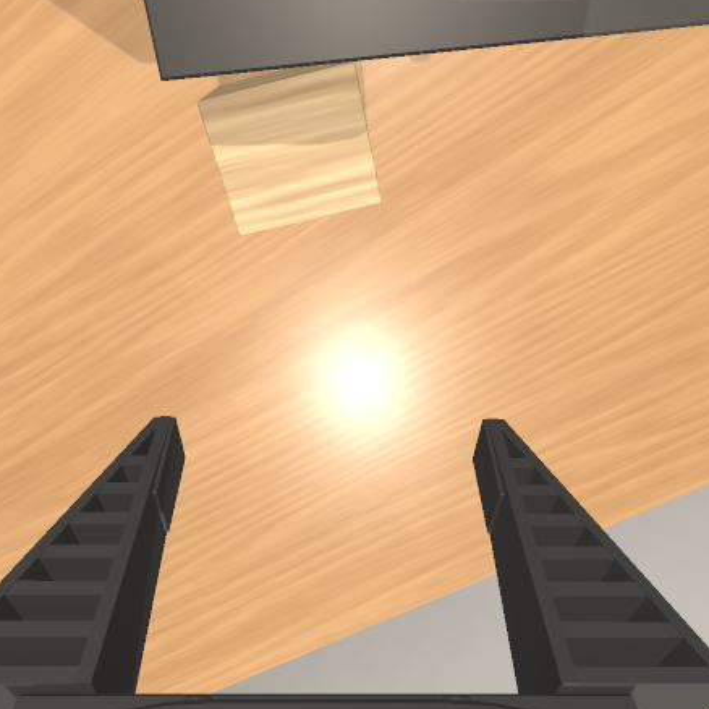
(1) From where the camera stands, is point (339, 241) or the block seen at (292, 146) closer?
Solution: the block seen at (292, 146)
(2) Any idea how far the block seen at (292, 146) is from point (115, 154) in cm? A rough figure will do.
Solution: 7 cm
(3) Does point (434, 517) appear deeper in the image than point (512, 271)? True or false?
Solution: true
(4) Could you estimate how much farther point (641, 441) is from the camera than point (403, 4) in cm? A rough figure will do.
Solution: 14 cm
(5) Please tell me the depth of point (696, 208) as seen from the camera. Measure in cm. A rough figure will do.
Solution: 23 cm
